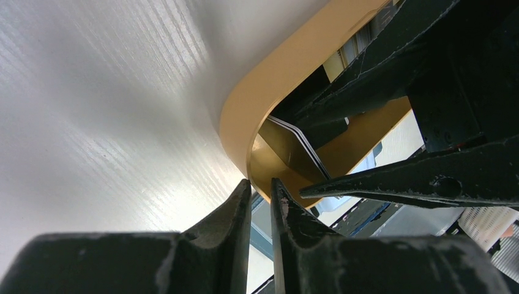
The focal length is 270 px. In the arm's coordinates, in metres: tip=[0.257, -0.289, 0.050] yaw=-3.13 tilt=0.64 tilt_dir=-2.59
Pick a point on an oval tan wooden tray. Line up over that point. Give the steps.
Oval tan wooden tray: pixel (305, 50)
Going straight down, the gripper lands at: (260, 181)
Gap right in the image ≈ 0.034 m
Gap up in the image ≈ 0.066 m
Image right, in the arm's axes = (cos(yaw), sin(yaw)) = (cos(-3.13), sin(-3.13)) = (-1.000, -0.012)
Image up, in the arm's axes = (-sin(yaw), cos(yaw)) = (0.012, -1.000)
Move = gap right × image right + gap up × image up = 0.034 × (-1.000, -0.012) + 0.066 × (0.012, -1.000) = (-0.033, -0.066) m
Target = tip + move = (0.257, -0.289) + (-0.033, -0.066) = (0.224, -0.355) m
Length of the move = √((-0.033)² + (-0.066)²) = 0.074 m
Already lined up (within 0.02 m)? 0.074 ≥ 0.02, so no
